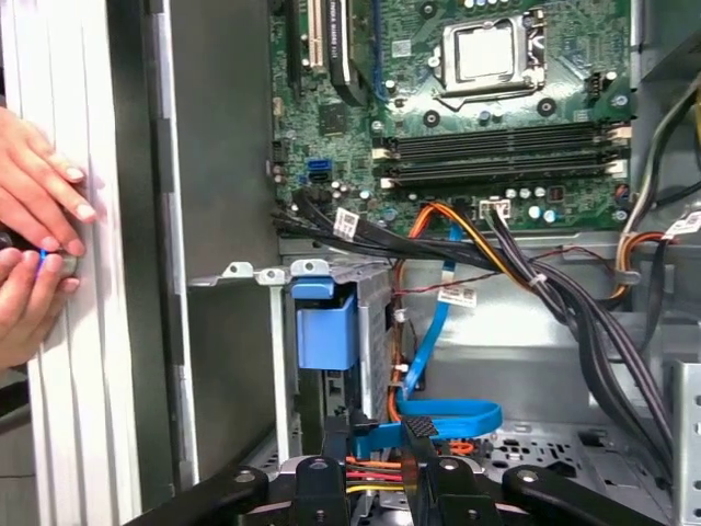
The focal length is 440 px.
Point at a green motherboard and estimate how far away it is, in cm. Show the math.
Position in the image: (473, 104)
Edges: (274, 116), (631, 116)
Size in pixels = 631 − 274 = 357 px
Actual size ≈ 24.6 cm
Depth = focal length × actual size / size in pixels = 440 × 24.6 / 357 = 30.3 cm
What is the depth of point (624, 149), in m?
0.26
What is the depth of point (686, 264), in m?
0.20
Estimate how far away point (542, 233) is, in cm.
29.8
